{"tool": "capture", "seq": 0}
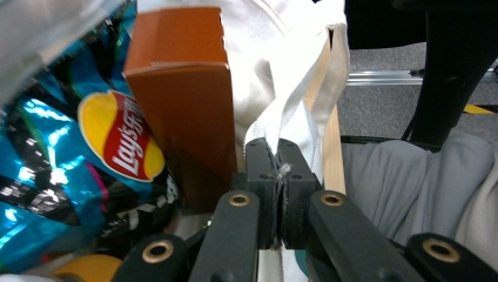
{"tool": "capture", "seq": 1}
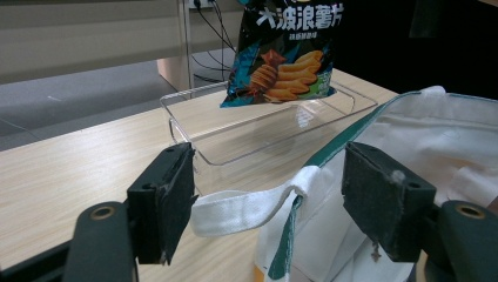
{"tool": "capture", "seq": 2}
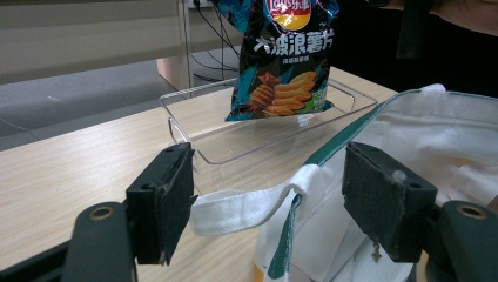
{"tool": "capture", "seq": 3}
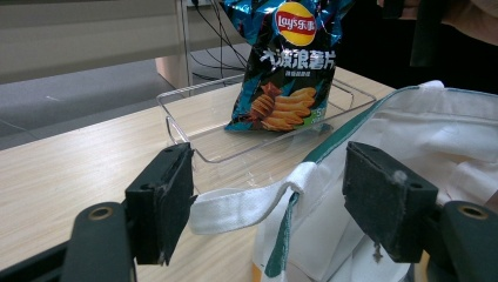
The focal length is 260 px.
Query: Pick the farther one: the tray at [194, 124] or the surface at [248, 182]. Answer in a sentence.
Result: The tray at [194, 124] is deeper.
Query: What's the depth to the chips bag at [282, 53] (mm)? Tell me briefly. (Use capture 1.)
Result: Somewhere near 302 mm.
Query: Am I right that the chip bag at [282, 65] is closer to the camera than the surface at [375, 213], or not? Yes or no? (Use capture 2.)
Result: No
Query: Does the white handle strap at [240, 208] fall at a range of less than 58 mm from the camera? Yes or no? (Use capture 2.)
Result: No
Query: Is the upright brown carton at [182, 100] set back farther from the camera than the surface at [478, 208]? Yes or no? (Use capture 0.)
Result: No
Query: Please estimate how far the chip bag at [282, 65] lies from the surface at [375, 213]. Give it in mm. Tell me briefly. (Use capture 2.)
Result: Around 258 mm.
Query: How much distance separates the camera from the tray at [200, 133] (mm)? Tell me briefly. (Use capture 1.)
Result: About 402 mm from the camera.
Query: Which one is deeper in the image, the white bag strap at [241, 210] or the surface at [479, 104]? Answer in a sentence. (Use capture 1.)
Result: The surface at [479, 104] is further.
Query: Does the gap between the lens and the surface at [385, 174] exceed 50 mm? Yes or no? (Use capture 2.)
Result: Yes
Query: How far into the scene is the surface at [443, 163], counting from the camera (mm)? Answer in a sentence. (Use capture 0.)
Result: Its depth is about 281 mm.
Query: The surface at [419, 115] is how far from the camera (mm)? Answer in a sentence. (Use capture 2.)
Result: The surface at [419, 115] sits about 242 mm away.
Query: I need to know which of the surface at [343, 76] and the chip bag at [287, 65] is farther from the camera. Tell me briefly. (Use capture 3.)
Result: The surface at [343, 76].
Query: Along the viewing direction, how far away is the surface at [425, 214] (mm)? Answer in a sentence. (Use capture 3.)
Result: I'd say 68 mm.
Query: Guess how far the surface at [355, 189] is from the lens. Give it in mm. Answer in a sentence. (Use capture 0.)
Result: I'd say 299 mm.
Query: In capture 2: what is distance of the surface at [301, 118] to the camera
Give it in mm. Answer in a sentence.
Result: The depth is 447 mm.
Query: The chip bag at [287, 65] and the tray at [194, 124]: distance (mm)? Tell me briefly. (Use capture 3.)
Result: Estimated: 182 mm.
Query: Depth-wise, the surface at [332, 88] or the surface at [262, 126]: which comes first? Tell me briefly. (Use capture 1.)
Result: The surface at [332, 88], by the look of it.
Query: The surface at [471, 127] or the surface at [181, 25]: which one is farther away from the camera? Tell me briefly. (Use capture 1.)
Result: the surface at [181, 25]
